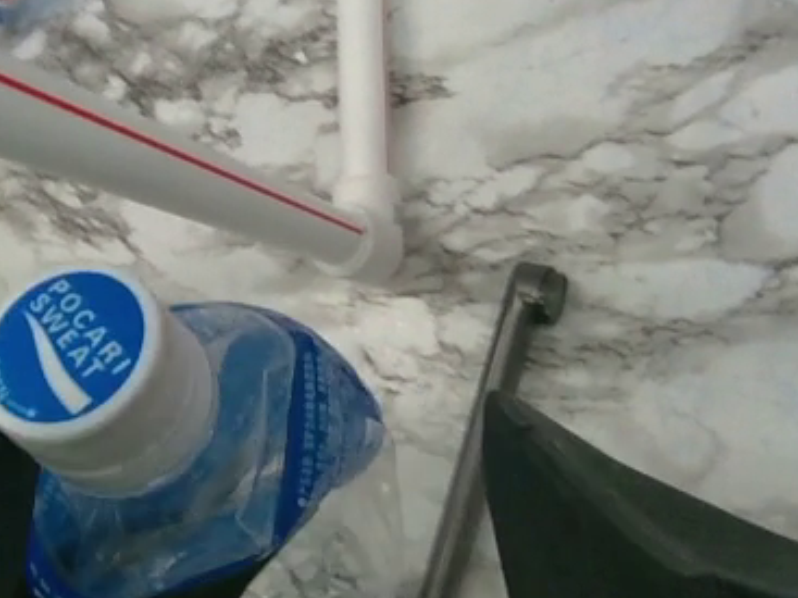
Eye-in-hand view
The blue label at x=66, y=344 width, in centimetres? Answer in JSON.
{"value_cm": 2.5}
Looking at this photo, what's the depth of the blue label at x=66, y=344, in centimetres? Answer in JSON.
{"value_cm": 12.3}
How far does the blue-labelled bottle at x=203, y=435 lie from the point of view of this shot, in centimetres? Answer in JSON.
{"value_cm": 13.7}
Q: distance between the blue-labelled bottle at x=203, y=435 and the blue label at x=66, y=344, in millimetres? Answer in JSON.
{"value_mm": 28}
